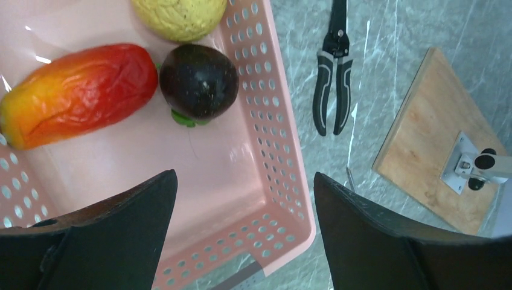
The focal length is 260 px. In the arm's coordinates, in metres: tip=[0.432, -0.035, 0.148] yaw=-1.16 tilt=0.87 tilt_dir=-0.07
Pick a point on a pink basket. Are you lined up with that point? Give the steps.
Pink basket: at (265, 121)
Spot straight below the gripper: (188, 146)
Gap right in the picture ≈ 0.063 m
Gap up in the picture ≈ 0.027 m
Picture right, in the arm's axes = (cos(yaw), sin(yaw)) = (cos(-1.16), sin(-1.16)) = (0.399, -0.917)
Picture up, in the arm's axes = (-sin(yaw), cos(yaw)) = (0.917, 0.399)
Move = gap right × picture right + gap up × picture up = 0.063 × (0.399, -0.917) + 0.027 × (0.917, 0.399) = (0.050, -0.047) m
Target = tip + move = (0.432, -0.035) + (0.050, -0.047) = (0.482, -0.082) m
Length of the move = √(0.050² + (-0.047)²) = 0.069 m
Lined up (within 0.02 m)? 0.069 ≥ 0.02, so no
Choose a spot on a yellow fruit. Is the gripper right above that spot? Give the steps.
Yellow fruit: at (178, 15)
Spot straight below the gripper: (188, 146)
Gap right in the picture ≈ -0.021 m
Gap up in the picture ≈ 0.102 m
Picture right, in the arm's axes = (cos(yaw), sin(yaw)) = (cos(-1.16), sin(-1.16)) = (0.399, -0.917)
Picture up, in the arm's axes = (-sin(yaw), cos(yaw)) = (0.917, 0.399)
Move = gap right × picture right + gap up × picture up = -0.021 × (0.399, -0.917) + 0.102 × (0.917, 0.399) = (0.085, 0.060) m
Target = tip + move = (0.432, -0.035) + (0.085, 0.060) = (0.517, 0.025) m
Length of the move = √(0.085² + 0.060²) = 0.104 m
Lined up (within 0.02 m)? 0.104 ≥ 0.02, so no
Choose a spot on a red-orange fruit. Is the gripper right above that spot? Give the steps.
Red-orange fruit: at (78, 93)
Spot straight below the gripper: (188, 146)
Gap right in the picture ≈ -0.085 m
Gap up in the picture ≈ 0.048 m
Picture right, in the arm's axes = (cos(yaw), sin(yaw)) = (cos(-1.16), sin(-1.16)) = (0.399, -0.917)
Picture up, in the arm's axes = (-sin(yaw), cos(yaw)) = (0.917, 0.399)
Move = gap right × picture right + gap up × picture up = -0.085 × (0.399, -0.917) + 0.048 × (0.917, 0.399) = (0.010, 0.097) m
Target = tip + move = (0.432, -0.035) + (0.010, 0.097) = (0.442, 0.062) m
Length of the move = √(0.010² + 0.097²) = 0.098 m
Lined up (within 0.02 m)? 0.098 ≥ 0.02, so no
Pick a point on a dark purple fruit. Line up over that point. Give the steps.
Dark purple fruit: at (198, 81)
Spot straight below the gripper: (188, 146)
Gap right in the picture ≈ -0.006 m, ignoring height (the point only appears right of the landing spot because of the viewpoint)
Gap up in the picture ≈ 0.059 m
Picture right, in the arm's axes = (cos(yaw), sin(yaw)) = (cos(-1.16), sin(-1.16)) = (0.399, -0.917)
Picture up, in the arm's axes = (-sin(yaw), cos(yaw)) = (0.917, 0.399)
Move = gap right × picture right + gap up × picture up = -0.006 × (0.399, -0.917) + 0.059 × (0.917, 0.399) = (0.052, 0.029) m
Target = tip + move = (0.432, -0.035) + (0.052, 0.029) = (0.484, -0.006) m
Length of the move = √(0.052² + 0.029²) = 0.060 m
Lined up to begin with (within 0.02 m)? 0.060 ≥ 0.02, so no
